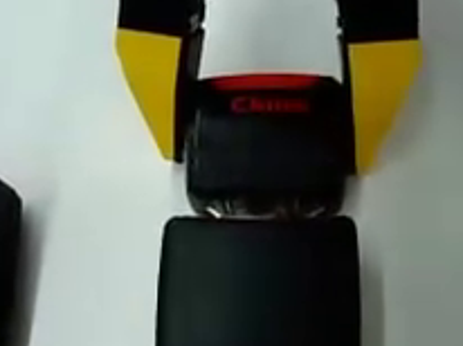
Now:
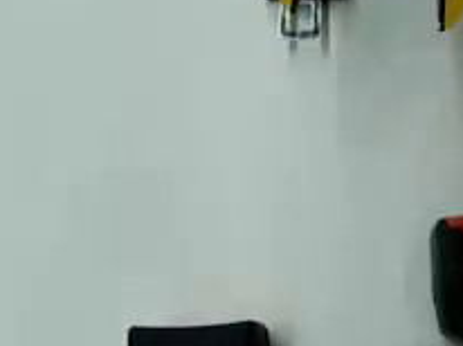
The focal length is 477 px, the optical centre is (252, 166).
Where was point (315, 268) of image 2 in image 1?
[84, 149]
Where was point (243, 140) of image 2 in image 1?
[53, 39]
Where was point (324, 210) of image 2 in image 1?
[107, 95]
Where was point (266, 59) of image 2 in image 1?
out of view
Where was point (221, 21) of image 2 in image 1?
out of view
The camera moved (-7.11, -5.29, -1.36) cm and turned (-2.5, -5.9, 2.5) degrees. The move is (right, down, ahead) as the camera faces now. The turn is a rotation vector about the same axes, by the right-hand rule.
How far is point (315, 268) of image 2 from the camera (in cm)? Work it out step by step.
Same point in image 1: (84, 149)
Lens distortion: too large to triangulate
Estimated depth ≈ 18.9 cm
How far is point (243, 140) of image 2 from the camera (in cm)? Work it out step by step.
Same point in image 1: (53, 39)
Lens distortion: too large to triangulate
Estimated depth ≈ 22.4 cm
